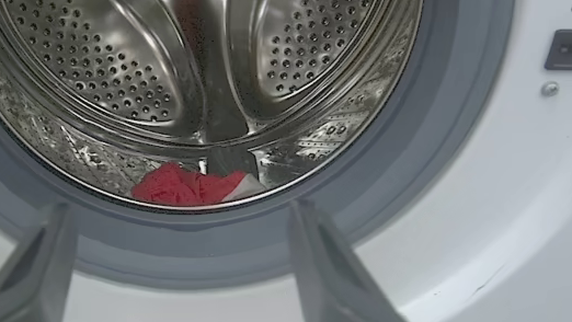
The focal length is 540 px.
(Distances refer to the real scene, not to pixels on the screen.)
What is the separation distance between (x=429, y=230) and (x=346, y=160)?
0.238ft

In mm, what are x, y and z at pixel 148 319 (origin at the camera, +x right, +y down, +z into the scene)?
(-102, 118, 387)

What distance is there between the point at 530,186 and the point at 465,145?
0.054 m

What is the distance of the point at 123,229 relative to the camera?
1.269 ft

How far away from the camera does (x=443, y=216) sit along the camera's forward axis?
0.372 m

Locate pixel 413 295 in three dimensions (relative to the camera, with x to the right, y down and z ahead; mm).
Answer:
(89, 96, 400)

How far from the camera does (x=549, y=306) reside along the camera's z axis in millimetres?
395

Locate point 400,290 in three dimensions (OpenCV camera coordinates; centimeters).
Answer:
(8.0, 9.3, 39.9)

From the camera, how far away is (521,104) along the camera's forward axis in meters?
0.337

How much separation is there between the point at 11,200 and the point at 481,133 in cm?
29.4

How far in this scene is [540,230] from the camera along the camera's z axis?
364mm

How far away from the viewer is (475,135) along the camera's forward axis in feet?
1.131

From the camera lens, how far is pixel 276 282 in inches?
15.14

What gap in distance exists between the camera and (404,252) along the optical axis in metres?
0.384

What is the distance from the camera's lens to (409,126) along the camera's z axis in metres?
0.349
